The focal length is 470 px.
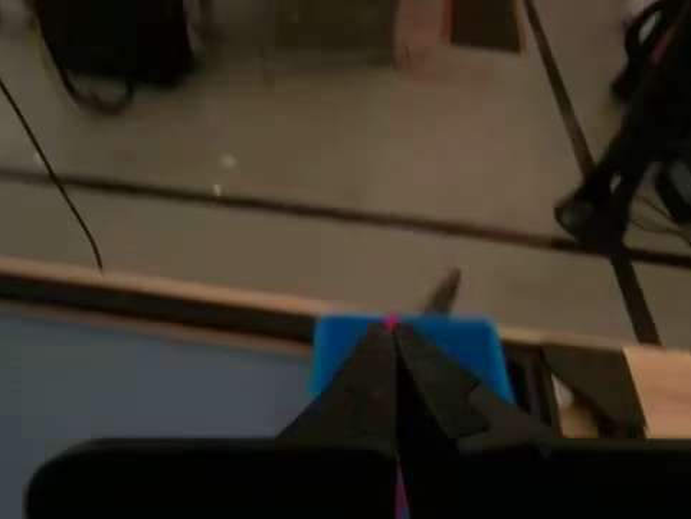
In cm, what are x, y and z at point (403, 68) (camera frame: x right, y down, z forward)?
(29.7, -97.2, 238.9)

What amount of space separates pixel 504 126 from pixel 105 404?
2124 mm

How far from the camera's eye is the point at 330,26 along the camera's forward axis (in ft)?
8.100

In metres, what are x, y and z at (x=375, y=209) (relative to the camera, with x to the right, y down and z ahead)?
(0.107, -0.179, 1.696)

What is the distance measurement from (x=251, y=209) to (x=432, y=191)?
0.682 metres

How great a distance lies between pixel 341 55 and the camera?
7.986 feet

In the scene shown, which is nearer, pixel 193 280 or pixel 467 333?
pixel 467 333

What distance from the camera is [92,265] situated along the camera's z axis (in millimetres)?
1428

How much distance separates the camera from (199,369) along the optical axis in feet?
1.076

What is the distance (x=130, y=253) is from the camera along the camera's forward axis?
1.486 metres

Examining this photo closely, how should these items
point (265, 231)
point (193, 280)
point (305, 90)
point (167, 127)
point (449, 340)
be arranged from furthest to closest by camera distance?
point (305, 90)
point (167, 127)
point (265, 231)
point (193, 280)
point (449, 340)

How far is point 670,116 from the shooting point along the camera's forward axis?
4.492 feet

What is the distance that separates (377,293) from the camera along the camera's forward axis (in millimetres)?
1461

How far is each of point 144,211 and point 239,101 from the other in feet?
2.457

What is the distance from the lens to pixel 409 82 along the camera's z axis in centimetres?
230.6

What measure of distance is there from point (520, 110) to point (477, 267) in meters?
1.051

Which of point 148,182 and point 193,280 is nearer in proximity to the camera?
point 193,280
